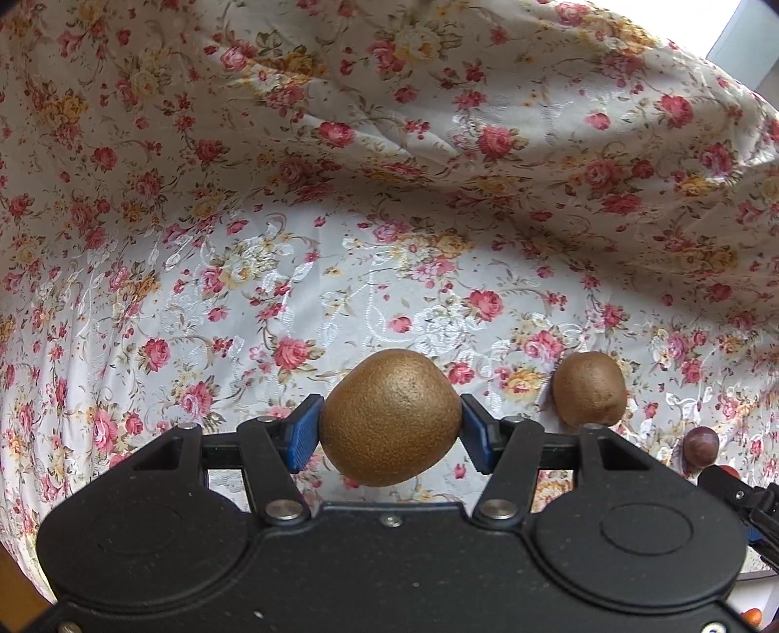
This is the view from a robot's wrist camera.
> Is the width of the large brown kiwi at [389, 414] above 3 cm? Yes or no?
Yes.
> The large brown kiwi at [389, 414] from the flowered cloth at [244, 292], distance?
Roughly 174 mm.
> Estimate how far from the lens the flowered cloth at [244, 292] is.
Roughly 247 mm.
